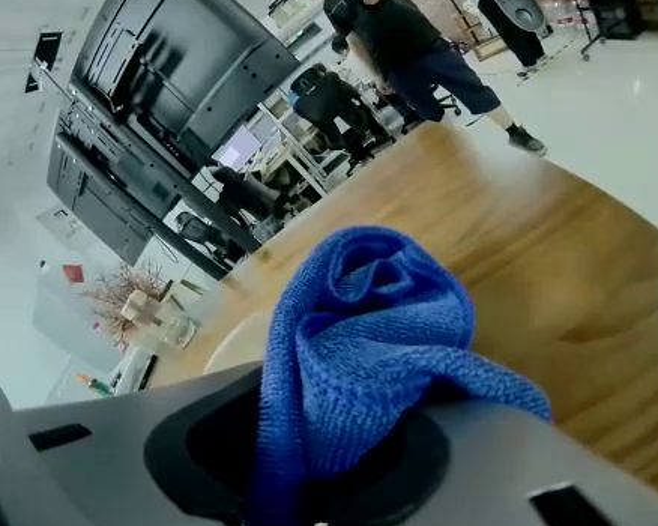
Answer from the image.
In three-dimensional space, how far apart are the surface at (487, 149) and the surface at (144, 323)? Give it in m. A rough figure will do. Leave out the unit.
Answer: 0.64
Range to the surface at (487, 149)? Give it in m. A rough figure will do. Leave out the unit.
Answer: 0.21
What depth does the camera see the surface at (501, 289) at? Give it in m. A rough figure will do. Leave out the unit.
Answer: 0.13
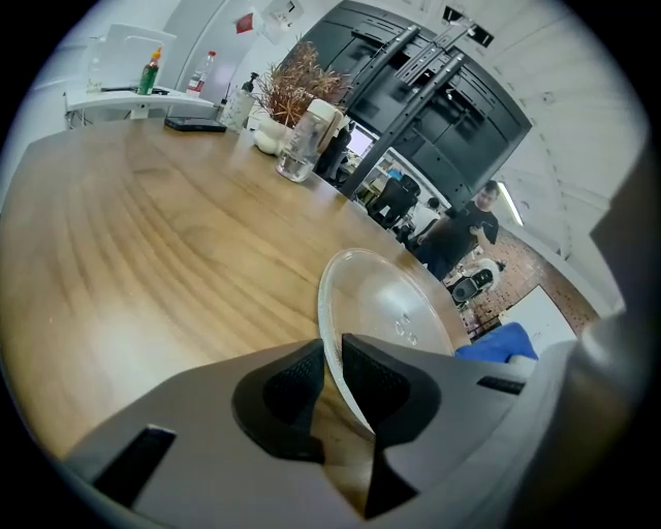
In three-dimensional space, how far apart are the surface at (211, 301) and the surface at (436, 168)? Give it in m. A rough figure will do. Leave out the unit.
Answer: 0.79
Range to the surface at (211, 301)? Give it in m. A rough figure will do. Leave out the unit.
Answer: 0.09
What depth does the camera see the surface at (247, 344) at? Give it in m. A rough figure will do. Leave out the unit.
Answer: 0.09
